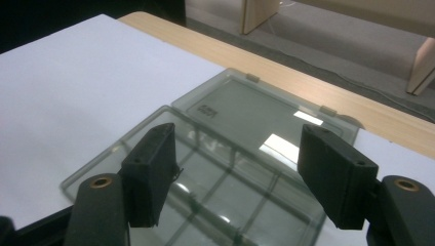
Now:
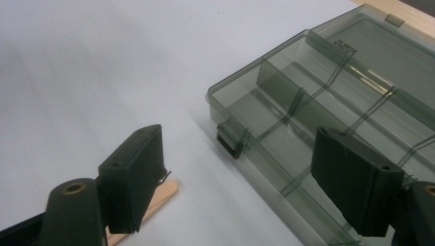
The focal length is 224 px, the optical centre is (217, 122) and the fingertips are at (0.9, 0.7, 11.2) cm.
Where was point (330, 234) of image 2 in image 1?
out of view
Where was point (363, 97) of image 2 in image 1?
[223, 156]
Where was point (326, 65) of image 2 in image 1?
[191, 130]
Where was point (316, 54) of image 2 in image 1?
[180, 123]
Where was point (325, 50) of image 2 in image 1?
[187, 119]
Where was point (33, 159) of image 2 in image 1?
out of view
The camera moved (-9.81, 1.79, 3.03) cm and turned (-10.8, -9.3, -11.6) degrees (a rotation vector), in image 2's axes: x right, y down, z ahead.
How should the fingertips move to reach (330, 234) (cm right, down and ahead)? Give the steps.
In image 1: out of view, so can't triangulate
Estimated depth ~ 14.3 cm
Right of the camera = (x - centre x) * depth / focal length = (330 - 217) * 14.3 / 224 = 7.2 cm
Down from the camera = (y - centre y) * depth / focal length = (234 - 122) * 14.3 / 224 = 7.2 cm
From the fingertips = (right, down, depth) - fingertips = (7.2, 7.2, 14.3) - (0.9, 0.7, 11.2) = (6.3, 6.5, 3.1) cm
If I closed now, would that point be between the fingertips? no
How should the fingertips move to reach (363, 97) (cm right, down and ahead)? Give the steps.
In image 1: (223, 156)
Lens distortion: small
With the camera's turn undone = (223, 156) rotated by (10.8, 9.3, 11.6) degrees = (257, 118)
Disparity in x = 257 - 363 = -106 px
Pixels from centre = 257 - 217 = 40 px
Depth = (focal length * move right - pixels from centre * move ahead) / disparity = (224 * (-9.81) - 40 * 3.03) / (-106) = (-2197.44 - 121.2) / (-106) = -2318.64 / (-106) = 21.9 cm
Right of the camera ~ 14.5 cm
Down from the camera ~ -2.5 cm
From the fingertips = (right, down, depth) - fingertips = (14.5, -2.5, 21.9) - (0.9, 0.7, 11.2) = (13.6, -3.2, 10.7) cm
If I closed now, would that point be between the fingertips? no
